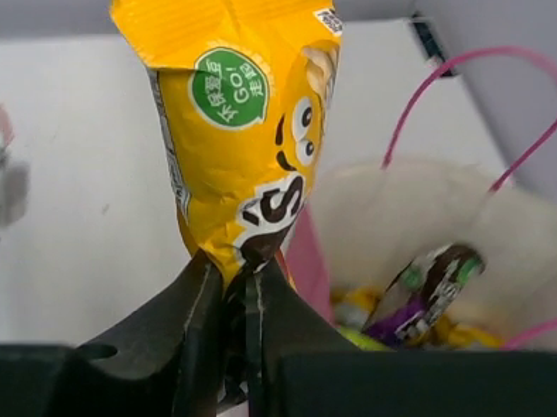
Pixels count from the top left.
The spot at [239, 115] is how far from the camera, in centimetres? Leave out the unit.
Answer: 10.5
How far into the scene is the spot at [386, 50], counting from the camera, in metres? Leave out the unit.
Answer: 0.772
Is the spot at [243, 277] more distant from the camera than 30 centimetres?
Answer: No.
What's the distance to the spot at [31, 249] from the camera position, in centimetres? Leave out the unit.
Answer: 54.3
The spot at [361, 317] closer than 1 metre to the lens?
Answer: Yes.
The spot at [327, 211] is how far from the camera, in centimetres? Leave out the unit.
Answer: 36.4
